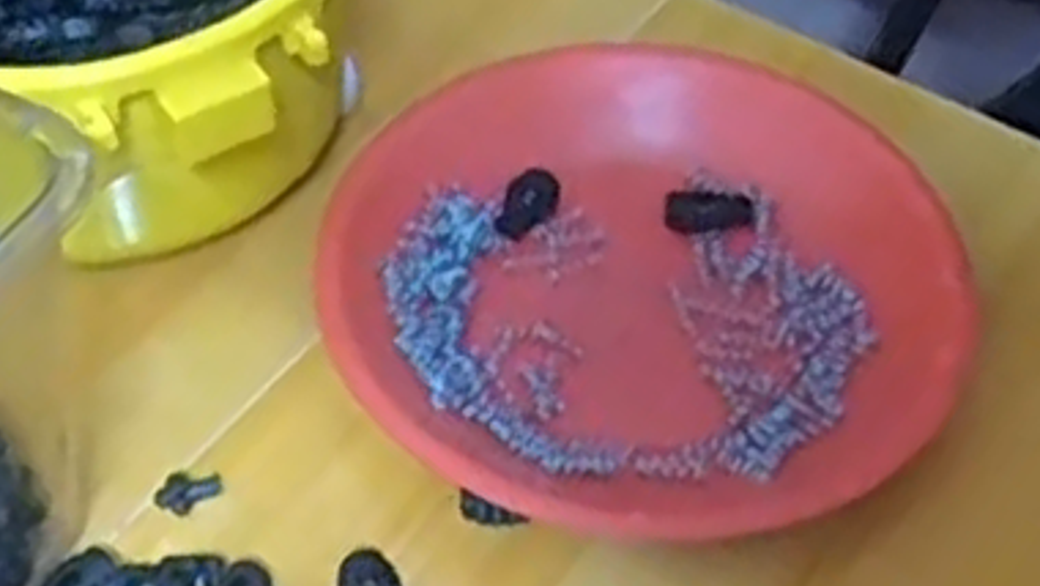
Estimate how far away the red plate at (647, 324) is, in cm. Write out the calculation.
Edges: (315, 291), (974, 291)
True size ≈ 21.0 cm
Size in pixels = 974 - 315 = 659 px
Focal length ≈ 1570 px
Depth = focal length * true size / size in pixels = 1570 * 21.0 / 659 = 50.0 cm
